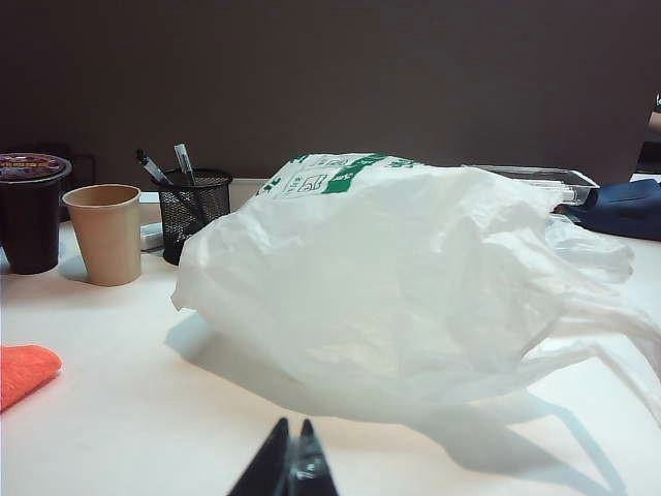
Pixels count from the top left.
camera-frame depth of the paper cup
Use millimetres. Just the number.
472
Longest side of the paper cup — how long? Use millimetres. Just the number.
110
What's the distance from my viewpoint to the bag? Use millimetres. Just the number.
314
